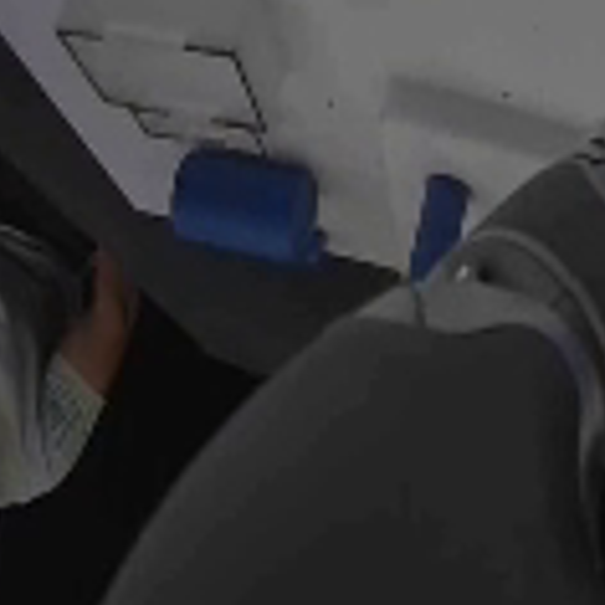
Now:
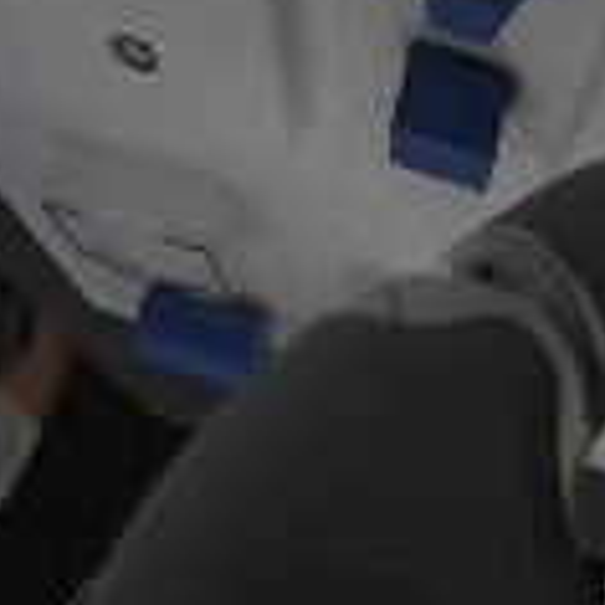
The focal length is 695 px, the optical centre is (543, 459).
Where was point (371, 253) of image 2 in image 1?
[418, 52]
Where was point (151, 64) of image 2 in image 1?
out of view
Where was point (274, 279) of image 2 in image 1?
[316, 123]
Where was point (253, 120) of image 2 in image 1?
out of view
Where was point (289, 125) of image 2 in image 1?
out of view
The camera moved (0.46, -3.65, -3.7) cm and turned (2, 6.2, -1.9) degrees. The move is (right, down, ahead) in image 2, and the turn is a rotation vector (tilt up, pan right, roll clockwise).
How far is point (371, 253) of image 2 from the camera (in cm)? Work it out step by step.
In image 1: (418, 52)
Lens distortion: too large to triangulate
Estimated depth ≈ 22.8 cm
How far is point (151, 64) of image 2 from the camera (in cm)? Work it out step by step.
In image 1: out of view, so can't triangulate
Estimated depth ≈ 14.2 cm
